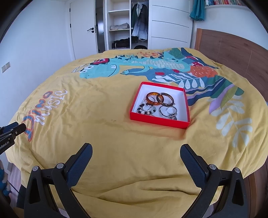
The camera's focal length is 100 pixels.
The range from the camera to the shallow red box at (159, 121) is 0.331 meters.
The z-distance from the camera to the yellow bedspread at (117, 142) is 0.292 meters.
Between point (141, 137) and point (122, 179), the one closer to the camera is point (122, 179).
